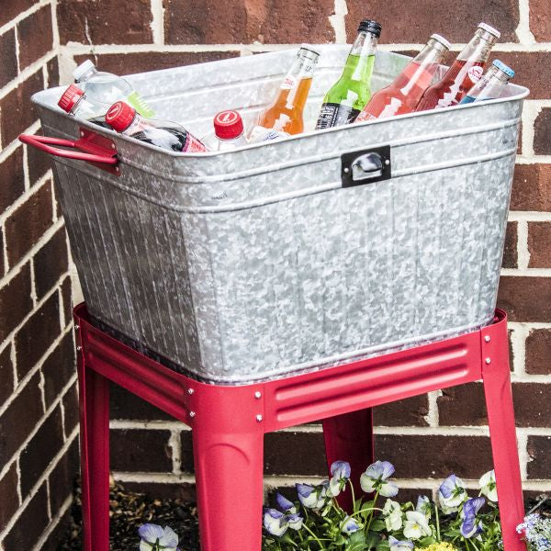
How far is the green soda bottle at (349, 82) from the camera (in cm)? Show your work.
Endpoints: (375, 21), (324, 129)
Physical size ≈ 12.9 cm
Apparent size = √((375 - 324)² + (129 - 21)²) = 119 px
Focal length ≈ 2340 px
Depth = focal length × physical size / apparent size = 2340 × 12.9 / 119 = 253.7 cm
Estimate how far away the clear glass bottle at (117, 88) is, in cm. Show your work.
Endpoints: (73, 73), (152, 116)
Physical size ≈ 9.7 cm
Apparent size = √((152 - 73)² + (116 - 73)²) = 90 px
Depth = focal length × physical size / apparent size = 2340 × 9.7 / 90 = 252.2 cm
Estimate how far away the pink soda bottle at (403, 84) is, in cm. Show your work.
Endpoints: (440, 35), (356, 123)
Physical size ≈ 13.0 cm
Apparent size = √((440 - 356)² + (123 - 35)²) = 122 px
Depth = focal length × physical size / apparent size = 2340 × 13.0 / 122 = 249.3 cm
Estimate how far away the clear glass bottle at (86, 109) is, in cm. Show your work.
Endpoints: (61, 95), (109, 128)
Physical size ≈ 6.0 cm
Apparent size = √((109 - 61)² + (128 - 95)²) = 58 px
Depth = focal length × physical size / apparent size = 2340 × 6.0 / 58 = 242.1 cm
